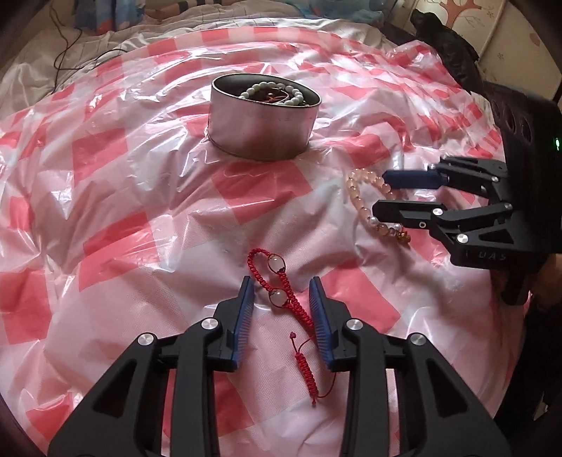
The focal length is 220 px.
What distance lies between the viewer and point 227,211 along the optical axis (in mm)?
132

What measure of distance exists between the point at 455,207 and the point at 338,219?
0.476 ft

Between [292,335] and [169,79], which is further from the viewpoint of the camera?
[169,79]

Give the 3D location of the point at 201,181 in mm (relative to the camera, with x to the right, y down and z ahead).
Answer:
(-56, -34, 147)

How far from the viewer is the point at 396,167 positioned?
7.12 inches

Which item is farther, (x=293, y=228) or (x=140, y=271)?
(x=293, y=228)

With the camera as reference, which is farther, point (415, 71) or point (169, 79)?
point (415, 71)

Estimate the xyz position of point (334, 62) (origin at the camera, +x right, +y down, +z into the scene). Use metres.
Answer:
(0.129, -0.389, 0.383)

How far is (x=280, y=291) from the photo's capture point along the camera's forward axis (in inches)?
4.69

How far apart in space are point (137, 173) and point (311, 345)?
0.535ft

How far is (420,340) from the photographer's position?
0.205 feet

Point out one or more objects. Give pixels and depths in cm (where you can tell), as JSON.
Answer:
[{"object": "red braided cord bracelet", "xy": [281, 291]}, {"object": "round metal tin", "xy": [261, 132], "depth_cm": 15.0}, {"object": "dark garment", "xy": [453, 52]}, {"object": "checked sheet", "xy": [116, 218], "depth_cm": 11.7}, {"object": "peach bead bracelet", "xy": [361, 207]}]

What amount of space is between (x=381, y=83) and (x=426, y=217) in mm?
314

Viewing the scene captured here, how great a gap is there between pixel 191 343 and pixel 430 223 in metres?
0.145

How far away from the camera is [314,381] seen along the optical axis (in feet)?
0.312

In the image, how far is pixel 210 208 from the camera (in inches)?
5.22

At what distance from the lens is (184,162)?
15.1cm

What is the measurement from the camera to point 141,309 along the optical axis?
0.299ft
